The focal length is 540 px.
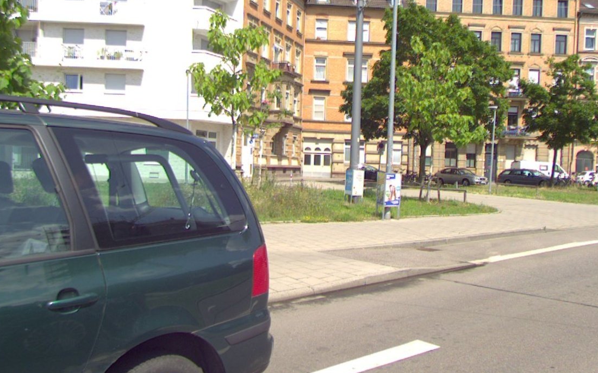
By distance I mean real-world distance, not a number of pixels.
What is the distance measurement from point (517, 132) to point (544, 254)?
44.5 meters

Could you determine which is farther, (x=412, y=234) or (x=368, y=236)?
(x=412, y=234)

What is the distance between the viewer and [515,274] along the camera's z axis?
335 inches

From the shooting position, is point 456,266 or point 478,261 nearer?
point 456,266

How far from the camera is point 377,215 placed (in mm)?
15063

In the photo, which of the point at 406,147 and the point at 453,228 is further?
the point at 406,147

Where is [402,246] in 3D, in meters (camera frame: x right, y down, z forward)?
(2.07, 1.17, 11.05)

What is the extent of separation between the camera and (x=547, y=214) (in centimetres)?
1929

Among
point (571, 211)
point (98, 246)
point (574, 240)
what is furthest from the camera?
point (571, 211)

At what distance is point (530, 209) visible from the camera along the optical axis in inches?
806

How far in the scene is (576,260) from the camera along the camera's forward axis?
10.0m

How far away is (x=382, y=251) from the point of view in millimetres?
10023

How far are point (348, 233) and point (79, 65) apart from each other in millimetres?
27961

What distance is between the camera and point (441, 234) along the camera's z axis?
500 inches

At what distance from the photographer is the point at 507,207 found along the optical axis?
2165 cm

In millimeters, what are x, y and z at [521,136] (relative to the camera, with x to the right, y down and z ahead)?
(21195, -4609, 52967)

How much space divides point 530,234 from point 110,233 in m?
12.6

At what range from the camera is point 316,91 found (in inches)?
1996

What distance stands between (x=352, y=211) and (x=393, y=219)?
1.20 metres

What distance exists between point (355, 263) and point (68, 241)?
5.41 metres

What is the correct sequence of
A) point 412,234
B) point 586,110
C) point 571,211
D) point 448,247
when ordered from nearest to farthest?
point 448,247, point 412,234, point 571,211, point 586,110

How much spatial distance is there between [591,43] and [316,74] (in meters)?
26.8

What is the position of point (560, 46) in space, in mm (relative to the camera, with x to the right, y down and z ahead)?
(26276, -13621, 55870)
